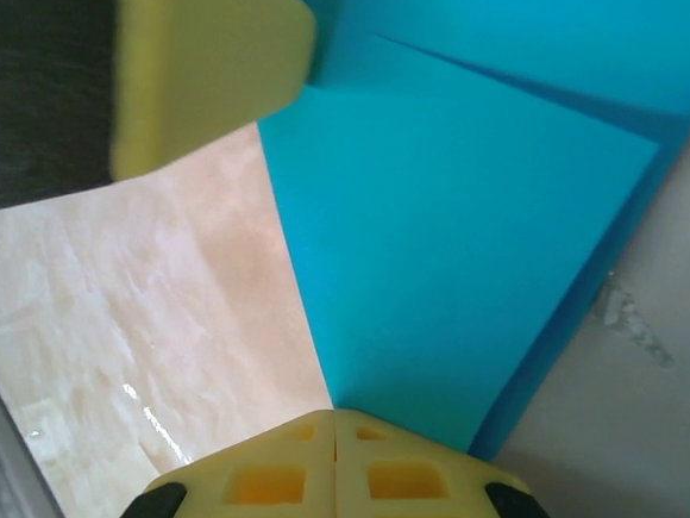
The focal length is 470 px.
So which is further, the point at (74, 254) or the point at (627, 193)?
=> point at (74, 254)
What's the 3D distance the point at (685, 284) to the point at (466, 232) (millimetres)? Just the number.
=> 28
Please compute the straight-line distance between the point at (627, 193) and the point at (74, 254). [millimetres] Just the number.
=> 172
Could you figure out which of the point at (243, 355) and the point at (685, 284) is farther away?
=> point at (243, 355)
